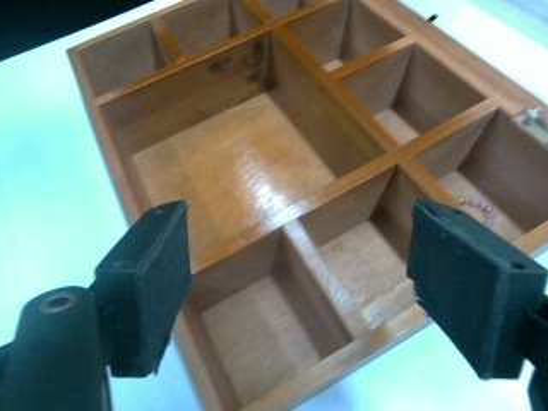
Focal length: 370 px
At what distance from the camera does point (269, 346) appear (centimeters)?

18.6 centimeters

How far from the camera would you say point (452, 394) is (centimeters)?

17.1 centimeters

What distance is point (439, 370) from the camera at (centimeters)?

17.6 centimeters

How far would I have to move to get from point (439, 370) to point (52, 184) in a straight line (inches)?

10.3 inches

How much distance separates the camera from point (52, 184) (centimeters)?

25.5 centimeters

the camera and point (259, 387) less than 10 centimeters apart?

Nope

